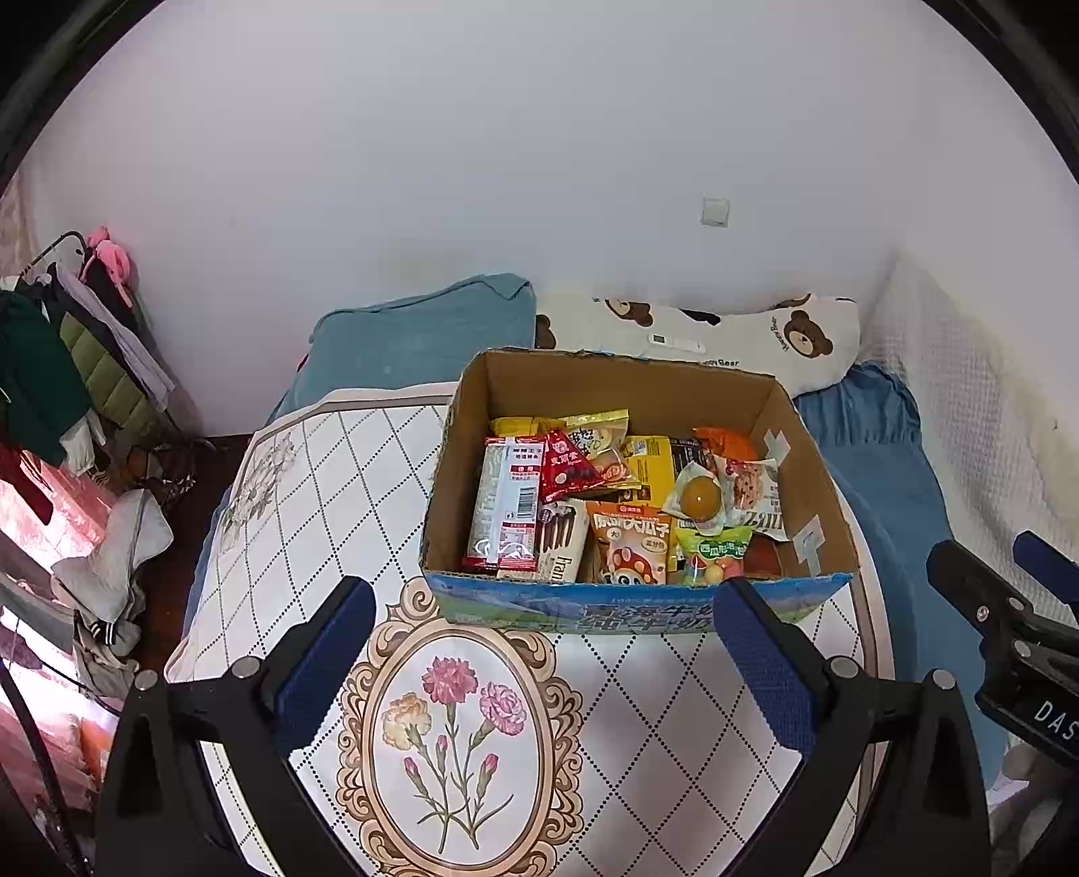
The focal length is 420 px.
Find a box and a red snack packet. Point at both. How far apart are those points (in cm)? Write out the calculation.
Box: pixel (668, 397), depth ≈ 42.9 cm
Red snack packet: pixel (567, 470), depth ≈ 36.0 cm
Gap in the image plane ≈ 13.6 cm
Depth gap = 42.9 − 36.0 = 6.9 cm
Distance = √(gap in the image plane² + depth gap²) = √(13.6² + 6.9²) = 15.3 cm
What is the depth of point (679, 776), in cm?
24.9
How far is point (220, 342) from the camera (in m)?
1.208
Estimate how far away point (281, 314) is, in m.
1.152
